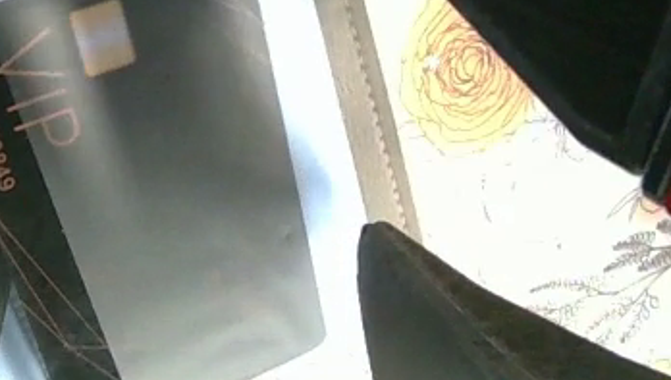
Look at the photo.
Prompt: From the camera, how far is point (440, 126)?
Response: around 0.192 meters

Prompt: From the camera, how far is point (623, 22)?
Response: around 0.115 meters

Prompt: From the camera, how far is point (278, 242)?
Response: around 0.158 meters

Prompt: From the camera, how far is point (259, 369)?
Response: around 0.171 meters

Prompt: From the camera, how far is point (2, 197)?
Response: around 0.133 meters

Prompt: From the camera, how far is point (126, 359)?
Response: around 0.156 meters

